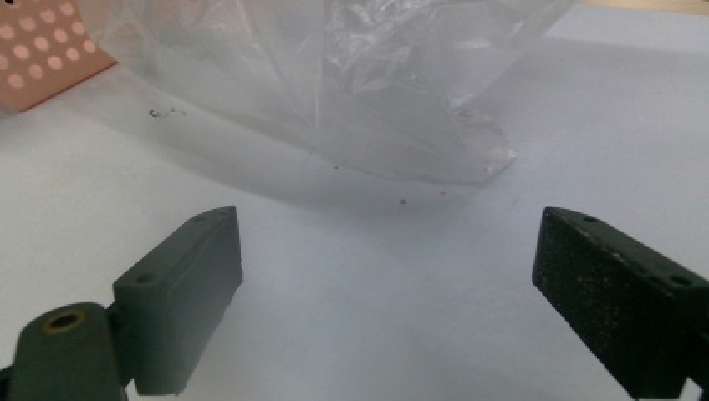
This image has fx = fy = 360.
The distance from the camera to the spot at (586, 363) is 13 centimetres.
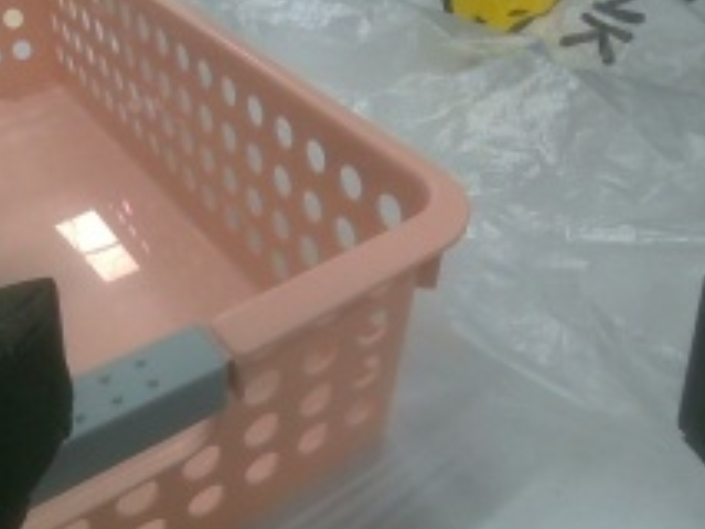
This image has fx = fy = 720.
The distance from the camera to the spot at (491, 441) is 21 centimetres.
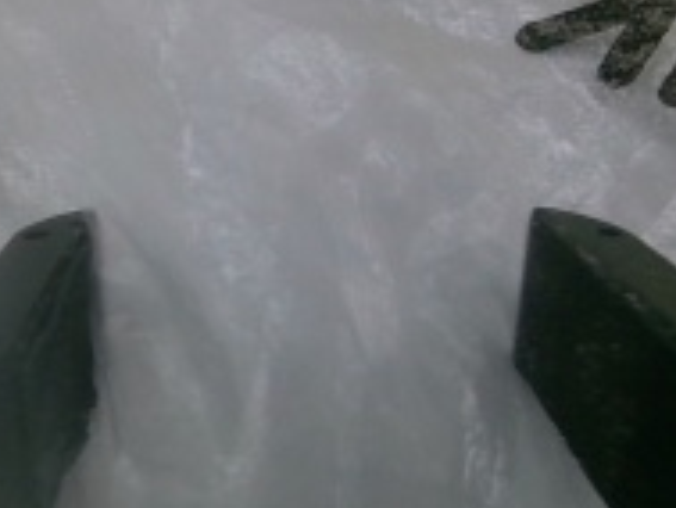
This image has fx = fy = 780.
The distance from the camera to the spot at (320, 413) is 9 centimetres.
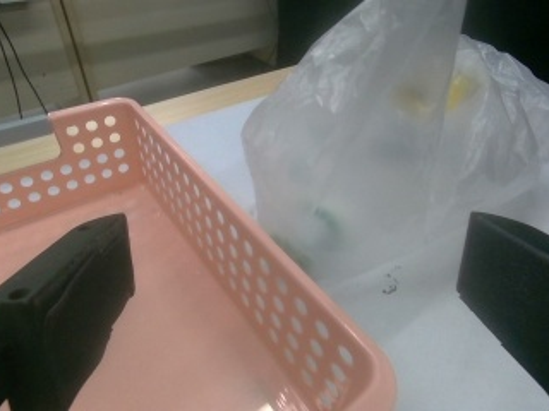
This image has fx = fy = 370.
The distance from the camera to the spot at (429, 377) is 23 centimetres.
